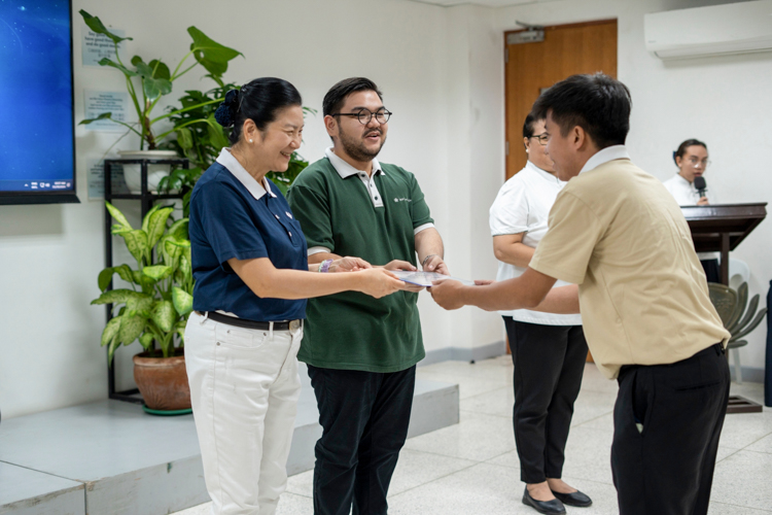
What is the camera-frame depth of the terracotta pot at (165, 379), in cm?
376.4
